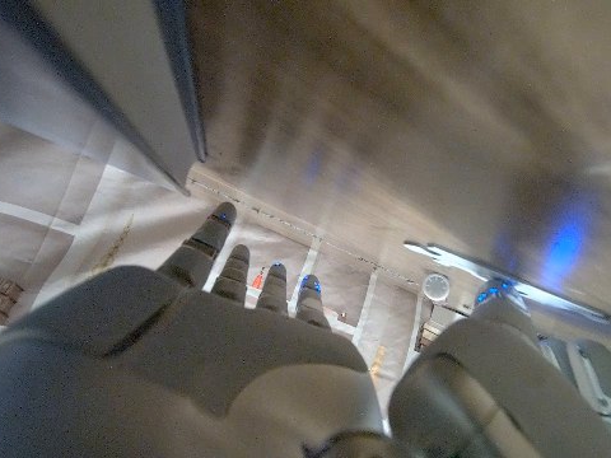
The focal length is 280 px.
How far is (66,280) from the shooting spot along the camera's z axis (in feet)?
1.55

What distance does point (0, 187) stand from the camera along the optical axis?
45.3cm

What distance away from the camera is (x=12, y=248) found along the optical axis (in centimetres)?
45.7

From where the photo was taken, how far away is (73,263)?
478 mm

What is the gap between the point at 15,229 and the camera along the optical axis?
1.502ft

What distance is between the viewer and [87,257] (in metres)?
0.48

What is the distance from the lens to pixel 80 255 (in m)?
0.48

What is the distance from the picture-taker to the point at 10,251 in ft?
1.50

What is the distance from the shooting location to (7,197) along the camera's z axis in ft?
1.49
